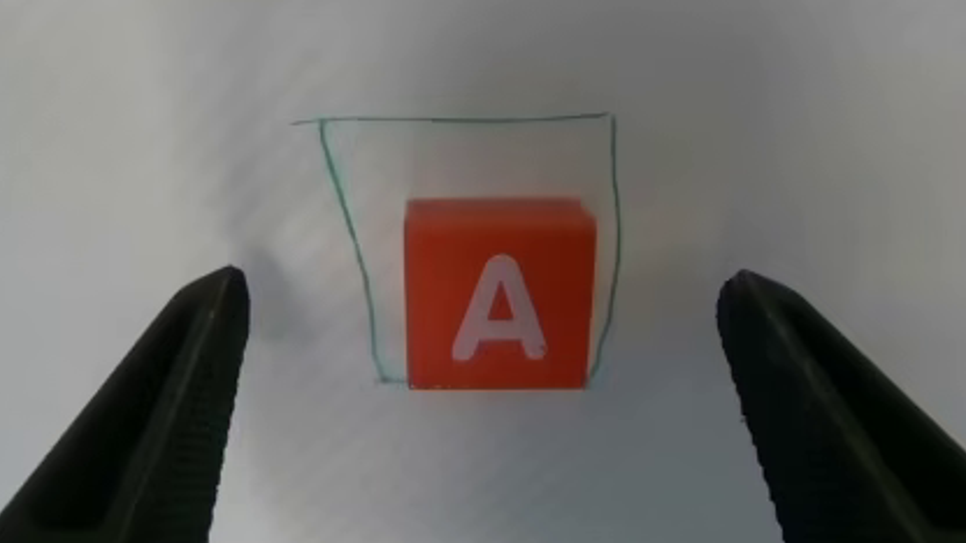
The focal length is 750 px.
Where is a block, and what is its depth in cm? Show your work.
Pixel: (502, 254)
Opposite edges: (407, 293), (593, 293)
Apparent size = 593 - 407 = 186 px
Real size ≈ 2.9 cm
Depth = focal length × real size / apparent size = 750 × 2.9 / 186 = 11.7 cm
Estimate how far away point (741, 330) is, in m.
0.114
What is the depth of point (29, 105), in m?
0.122
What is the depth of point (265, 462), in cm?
14.7
